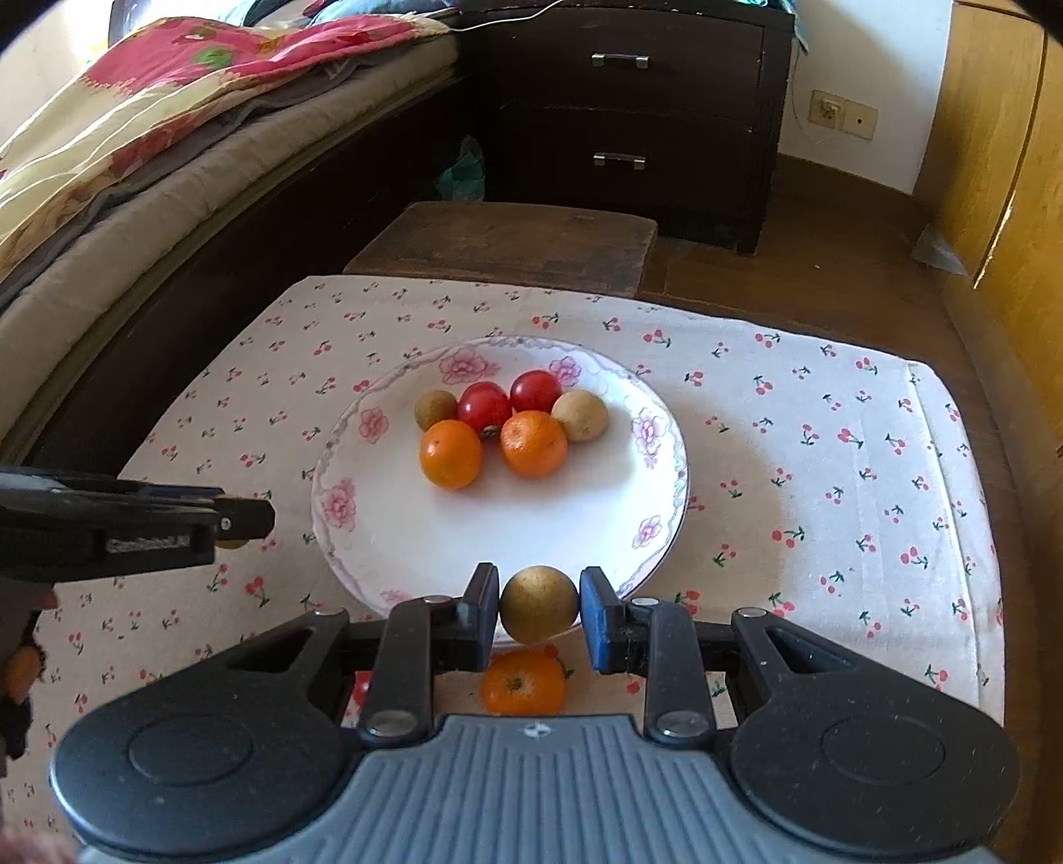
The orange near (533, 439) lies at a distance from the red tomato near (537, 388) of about 4cm.
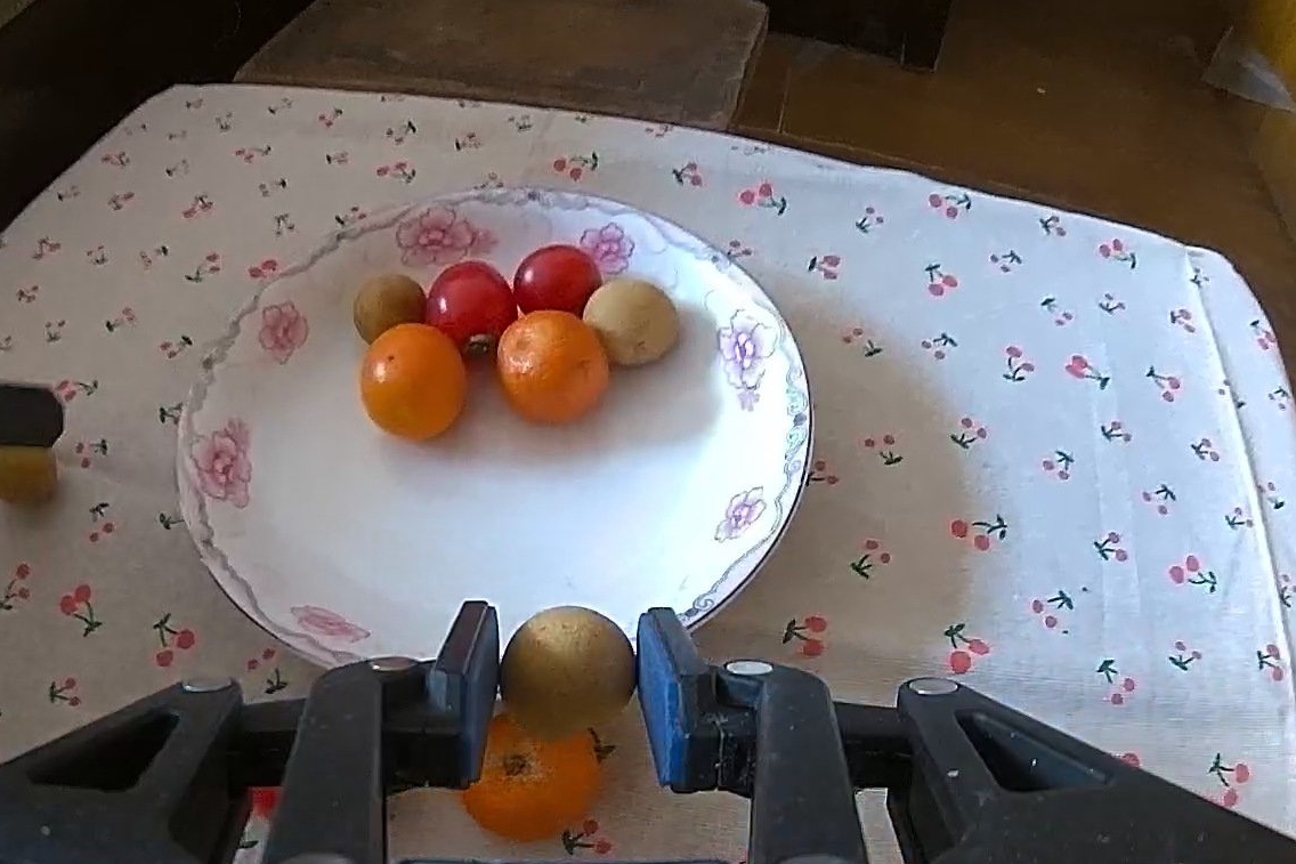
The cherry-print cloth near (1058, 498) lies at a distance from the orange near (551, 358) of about 17cm.
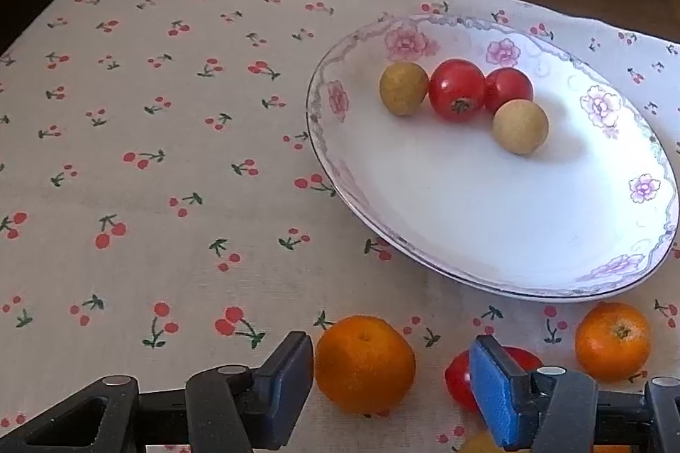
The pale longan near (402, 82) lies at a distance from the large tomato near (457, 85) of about 3cm.
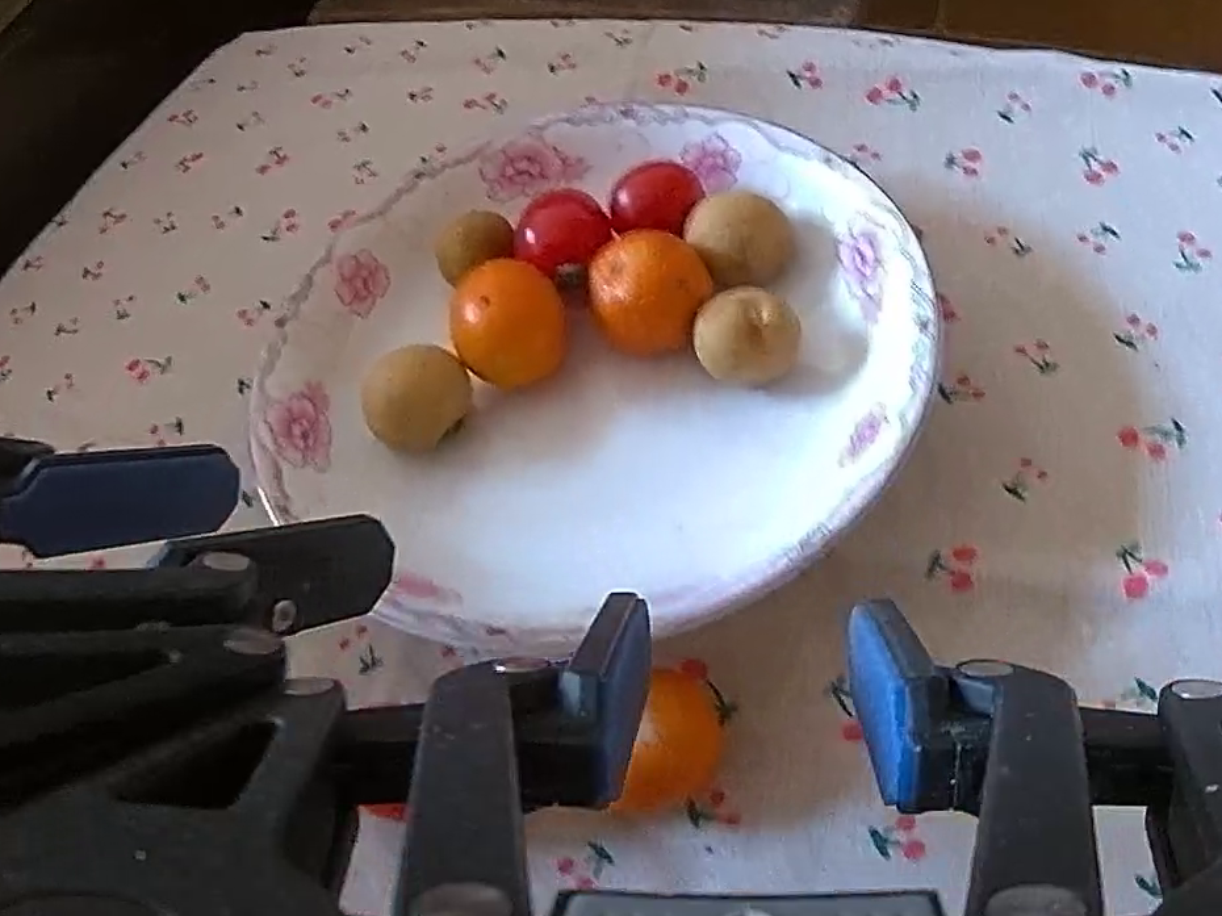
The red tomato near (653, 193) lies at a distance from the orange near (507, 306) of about 6cm.
